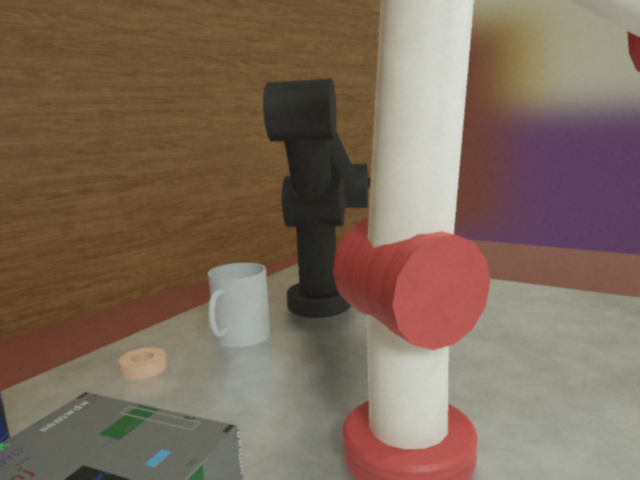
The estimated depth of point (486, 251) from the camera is 4630 millimeters.
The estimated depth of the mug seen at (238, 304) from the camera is 815 millimeters.
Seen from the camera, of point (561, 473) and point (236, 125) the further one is point (236, 125).
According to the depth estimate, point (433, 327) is 458 millimeters from the camera.
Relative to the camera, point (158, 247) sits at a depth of 3831 millimeters.
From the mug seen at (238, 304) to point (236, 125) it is 3540 millimeters.
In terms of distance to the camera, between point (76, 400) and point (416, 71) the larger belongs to point (76, 400).
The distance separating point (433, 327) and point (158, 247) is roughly 3604 millimeters.
